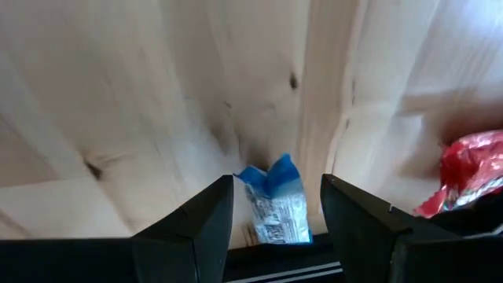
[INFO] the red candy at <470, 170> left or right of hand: right
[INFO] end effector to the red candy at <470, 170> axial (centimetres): 2
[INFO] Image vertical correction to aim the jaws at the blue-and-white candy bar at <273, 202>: down
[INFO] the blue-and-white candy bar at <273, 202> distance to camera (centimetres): 12
